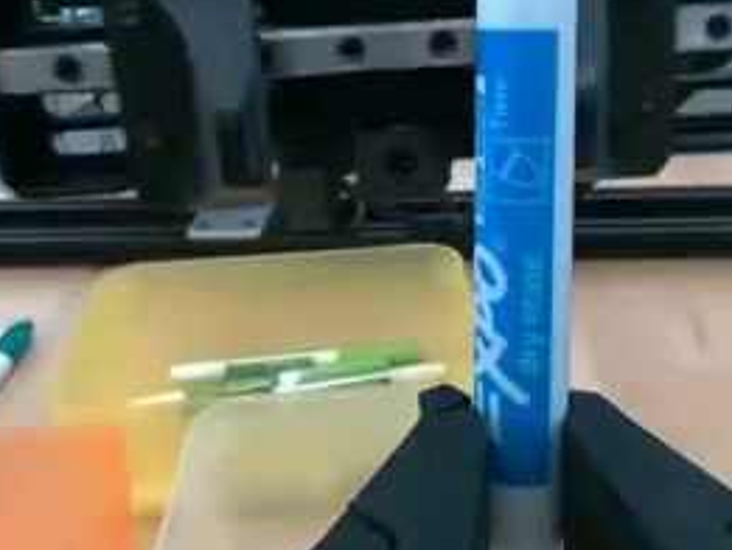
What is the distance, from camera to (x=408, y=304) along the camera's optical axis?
1.771 ft

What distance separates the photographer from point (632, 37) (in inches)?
6.70

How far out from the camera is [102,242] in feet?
2.099

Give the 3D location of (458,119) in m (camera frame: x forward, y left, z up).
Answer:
(0.201, -0.021, 0.035)

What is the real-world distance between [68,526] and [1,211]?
368mm

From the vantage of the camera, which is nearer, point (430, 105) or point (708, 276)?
point (430, 105)

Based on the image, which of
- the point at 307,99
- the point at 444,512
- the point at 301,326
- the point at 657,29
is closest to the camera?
the point at 444,512

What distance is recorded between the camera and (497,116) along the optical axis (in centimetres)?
9.0

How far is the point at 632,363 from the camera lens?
49.2cm

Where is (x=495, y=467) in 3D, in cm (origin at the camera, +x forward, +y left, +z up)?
(9.7, -1.4, -2.1)

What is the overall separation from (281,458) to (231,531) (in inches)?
1.47

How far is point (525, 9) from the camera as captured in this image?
0.285 ft

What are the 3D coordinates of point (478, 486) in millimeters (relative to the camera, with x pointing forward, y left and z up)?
(79, -10, -19)

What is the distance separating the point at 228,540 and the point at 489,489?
32.6 centimetres

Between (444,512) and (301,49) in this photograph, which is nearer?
(444,512)

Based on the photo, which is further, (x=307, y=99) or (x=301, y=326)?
(x=301, y=326)

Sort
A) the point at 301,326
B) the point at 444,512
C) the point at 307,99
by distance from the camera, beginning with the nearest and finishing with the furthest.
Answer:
the point at 444,512
the point at 307,99
the point at 301,326

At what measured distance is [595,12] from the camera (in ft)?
0.548

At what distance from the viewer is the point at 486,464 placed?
0.290 ft

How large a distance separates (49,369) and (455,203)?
0.288 m

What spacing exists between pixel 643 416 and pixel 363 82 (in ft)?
1.027

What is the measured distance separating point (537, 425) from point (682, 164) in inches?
27.39

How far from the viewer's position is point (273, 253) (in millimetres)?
623
